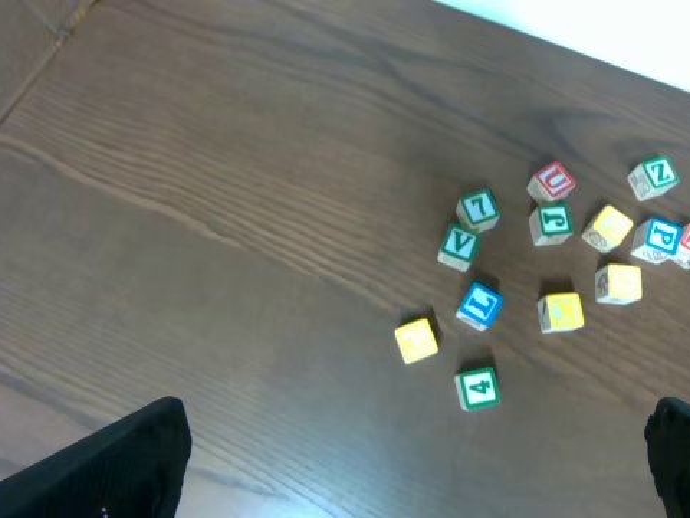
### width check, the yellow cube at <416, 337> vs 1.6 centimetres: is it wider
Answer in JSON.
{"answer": true}

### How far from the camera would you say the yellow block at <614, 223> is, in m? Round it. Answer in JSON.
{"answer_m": 0.44}

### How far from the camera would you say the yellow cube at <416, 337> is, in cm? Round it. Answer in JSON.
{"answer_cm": 40}

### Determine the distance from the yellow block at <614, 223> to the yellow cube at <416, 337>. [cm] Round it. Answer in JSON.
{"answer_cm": 21}

